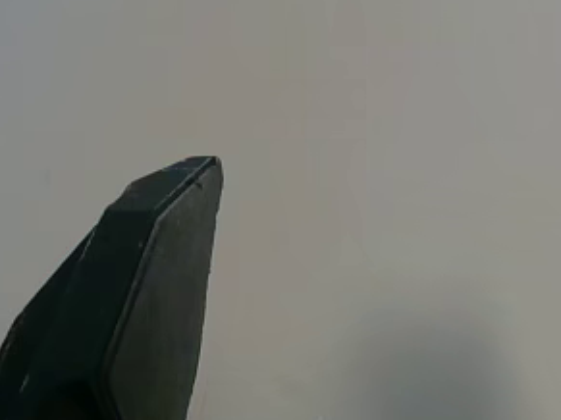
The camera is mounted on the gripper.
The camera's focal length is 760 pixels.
Can you estimate how far the spot at (440, 39) is from the spot at (80, 185)? Give it in millimeters.
=> 140
Find the distance between the spot at (80, 185) and the camera. Give it in millimeters.
=> 261
Distance of the spot at (224, 72) from the lens? Give it in millimeters.
=> 288
Check: the spot at (201, 230) nearer than 60 millimeters to camera? True or false?
=> False.
Figure out the depth difference between the spot at (155, 89) and the closer spot at (413, 368)
Give it in millimeters.
=> 87
Could you work out the distance between the spot at (155, 89) and the spot at (224, 72)? Give it in millimeters.
=> 26
Any idea how far the spot at (201, 230) is from the spot at (149, 340)? Give it in millimeters.
=> 28
